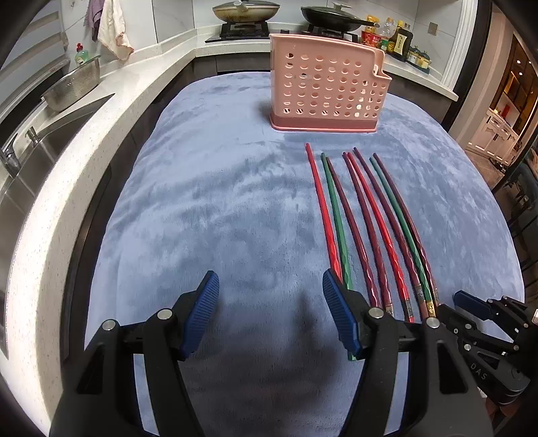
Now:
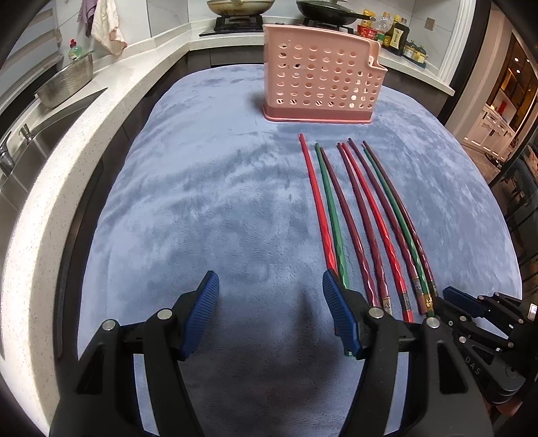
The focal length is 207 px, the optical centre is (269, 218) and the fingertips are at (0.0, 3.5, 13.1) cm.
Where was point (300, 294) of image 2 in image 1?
[306, 301]
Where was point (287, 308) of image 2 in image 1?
[293, 315]
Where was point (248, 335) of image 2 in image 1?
[253, 341]
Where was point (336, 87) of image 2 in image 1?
[341, 97]
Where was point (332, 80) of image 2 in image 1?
[338, 90]
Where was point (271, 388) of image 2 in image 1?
[275, 392]
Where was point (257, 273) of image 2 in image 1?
[264, 280]
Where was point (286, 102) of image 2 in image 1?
[293, 111]
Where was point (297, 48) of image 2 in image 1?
[303, 59]
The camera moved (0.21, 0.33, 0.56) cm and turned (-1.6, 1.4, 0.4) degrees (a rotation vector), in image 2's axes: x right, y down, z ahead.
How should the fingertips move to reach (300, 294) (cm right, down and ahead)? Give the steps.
In image 1: (306, 301)
Lens distortion: small
Corrected for the turn = (306, 301) rotated by (1.6, -1.4, -0.4) degrees = (301, 294)
Parallax in x = 301 - 300 = 1 px, too small to triangulate
Depth: about 15.7 cm
Right of the camera: about 2.5 cm
Down from the camera: about 6.1 cm
Offset = (right, down, depth) - fingertips = (2.5, 6.1, 15.7) - (0.0, 3.5, 13.1) = (2.5, 2.6, 2.6) cm
Between the fingers? no
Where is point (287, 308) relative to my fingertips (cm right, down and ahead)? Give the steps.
In image 1: (293, 315)
Lens distortion: small
Corrected for the turn = (293, 315) rotated by (1.6, -1.4, -0.4) degrees = (288, 308)
Parallax in x = 288 - 287 = 1 px, too small to triangulate
Depth: about 15.1 cm
Right of the camera: about 1.4 cm
Down from the camera: about 7.0 cm
Offset = (right, down, depth) - fingertips = (1.4, 7.0, 15.1) - (0.0, 3.5, 13.1) = (1.4, 3.5, 2.0) cm
Between the fingers? no
